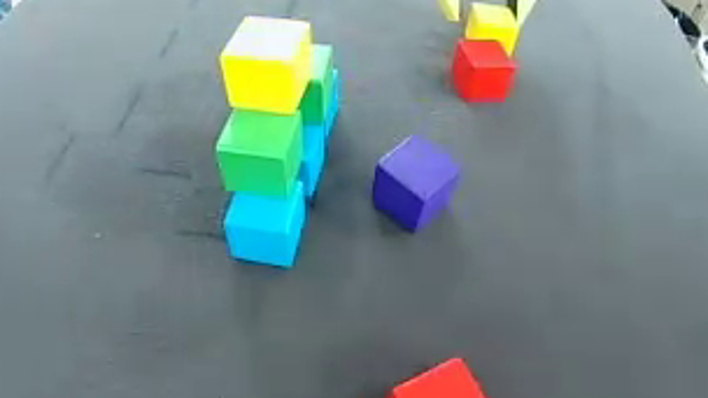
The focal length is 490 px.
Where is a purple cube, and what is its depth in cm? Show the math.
Pixel: (418, 178)
Endpoints: (384, 211), (444, 152)
Size in pixels = √((444 − 384)² + (211 − 152)²) = 84 px
Real size ≈ 4.2 cm
Depth = focal length × real size / size in pixels = 490 × 4.2 / 84 = 24.5 cm
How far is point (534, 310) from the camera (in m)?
0.225
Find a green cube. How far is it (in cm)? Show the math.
Pixel: (257, 143)
Endpoints: (257, 191), (261, 112)
Size in pixels = √((261 − 257)² + (191 − 112)²) = 79 px
Real size ≈ 3.5 cm
Depth = focal length × real size / size in pixels = 490 × 3.5 / 79 = 21.7 cm
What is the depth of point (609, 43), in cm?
34.7
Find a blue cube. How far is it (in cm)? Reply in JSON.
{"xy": [262, 224], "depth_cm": 21.3}
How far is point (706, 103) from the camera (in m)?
0.317
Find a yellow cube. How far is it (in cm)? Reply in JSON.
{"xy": [266, 54], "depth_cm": 18.3}
